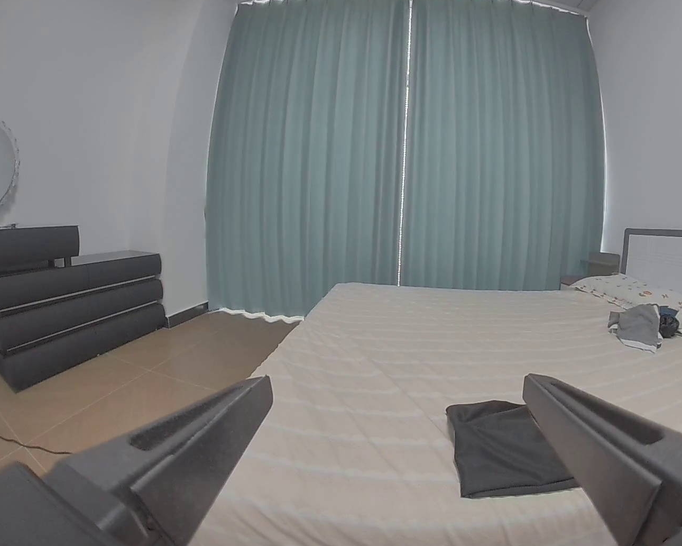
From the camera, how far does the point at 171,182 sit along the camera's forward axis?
1849 mm

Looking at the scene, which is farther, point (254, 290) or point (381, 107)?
point (254, 290)

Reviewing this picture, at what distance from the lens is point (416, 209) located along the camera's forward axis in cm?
191.9

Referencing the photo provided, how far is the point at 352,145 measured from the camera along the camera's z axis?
1.932 metres

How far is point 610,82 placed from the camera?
3.925 feet

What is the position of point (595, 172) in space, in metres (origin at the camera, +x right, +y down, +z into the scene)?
(2.040, -0.798, 1.532)

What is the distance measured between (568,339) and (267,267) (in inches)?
81.08

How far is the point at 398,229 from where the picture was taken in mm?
1967

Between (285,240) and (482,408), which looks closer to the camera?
(482,408)

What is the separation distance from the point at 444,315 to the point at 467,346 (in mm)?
328

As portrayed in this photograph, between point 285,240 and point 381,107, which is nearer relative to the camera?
point 381,107

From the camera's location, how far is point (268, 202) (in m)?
2.146

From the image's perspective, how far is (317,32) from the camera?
1.822 metres

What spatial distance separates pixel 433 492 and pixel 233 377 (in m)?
1.304

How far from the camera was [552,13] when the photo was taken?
4.271 ft

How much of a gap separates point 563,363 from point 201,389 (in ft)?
4.871

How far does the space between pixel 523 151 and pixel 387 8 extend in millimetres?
1656

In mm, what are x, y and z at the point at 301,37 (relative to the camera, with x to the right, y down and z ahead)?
(-423, -1962, 1859)

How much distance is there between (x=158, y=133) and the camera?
174.3 centimetres

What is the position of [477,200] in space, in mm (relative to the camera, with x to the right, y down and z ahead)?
(996, -532, 1807)

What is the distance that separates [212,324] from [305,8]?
9.129ft
